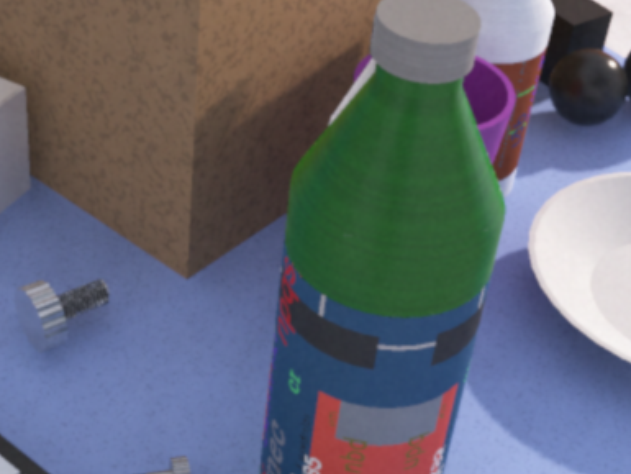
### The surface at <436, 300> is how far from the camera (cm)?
Somewhere near 38.6 centimeters.

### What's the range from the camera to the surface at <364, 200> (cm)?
It's about 37.2 centimeters away.

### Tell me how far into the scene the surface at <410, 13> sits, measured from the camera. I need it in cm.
The depth is 35.9 centimeters.

